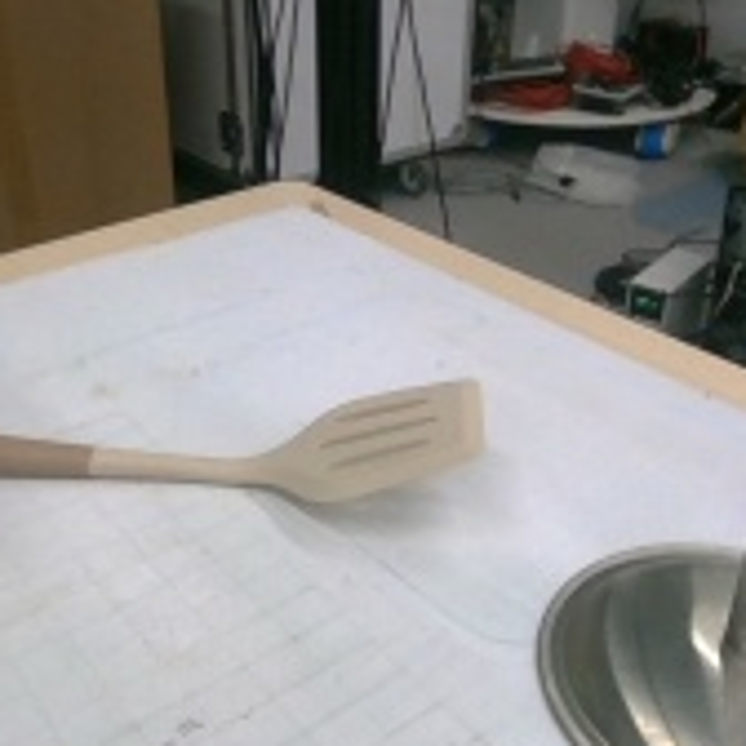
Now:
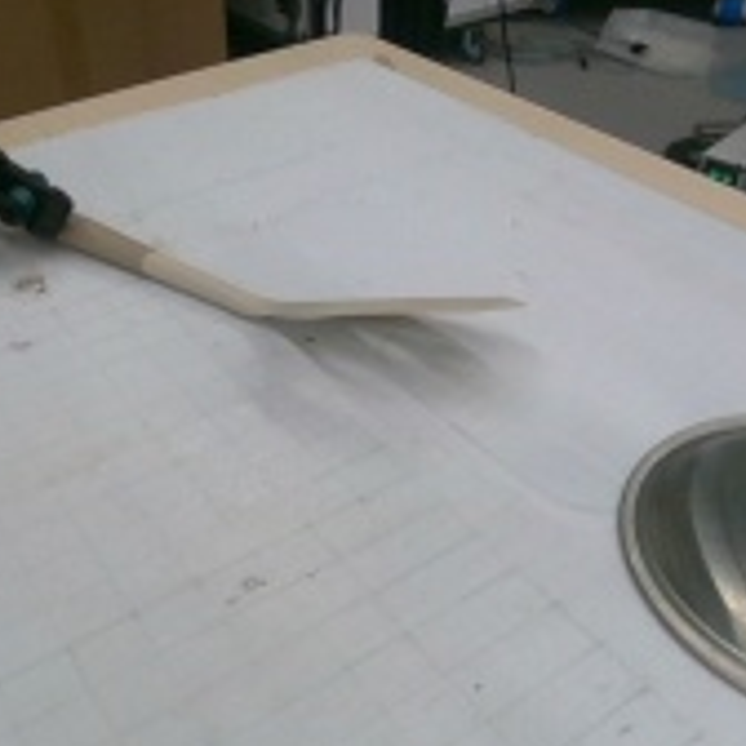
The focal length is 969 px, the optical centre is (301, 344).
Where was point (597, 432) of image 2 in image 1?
[517, 566]
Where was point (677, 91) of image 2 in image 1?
[604, 220]
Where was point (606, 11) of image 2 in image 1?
[534, 146]
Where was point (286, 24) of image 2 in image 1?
[230, 162]
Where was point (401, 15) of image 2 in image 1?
[338, 157]
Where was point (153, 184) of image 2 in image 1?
[97, 329]
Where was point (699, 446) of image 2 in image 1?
[613, 575]
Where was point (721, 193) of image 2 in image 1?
[632, 331]
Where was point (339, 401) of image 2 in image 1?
[274, 541]
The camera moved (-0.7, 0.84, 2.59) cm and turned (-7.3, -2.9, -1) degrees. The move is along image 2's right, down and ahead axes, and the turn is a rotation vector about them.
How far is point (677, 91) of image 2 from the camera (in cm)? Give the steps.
Match in image 1: (604, 220)
Lens distortion: small
Without the rotation = (604, 220) rotated by (7.3, 2.9, 1) degrees = (670, 94)
Shift in x = 670 - 677 = -7 px, too small to triangulate
Depth by eye ≈ 244.7 cm
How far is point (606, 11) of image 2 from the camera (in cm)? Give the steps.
Match in image 1: (534, 146)
Lens distortion: small
Without the rotation = (534, 146) rotated by (7.3, 2.9, 1) degrees = (601, 14)
Shift in x = 601 - 606 = -5 px, too small to triangulate
Depth by eye ≈ 293.3 cm
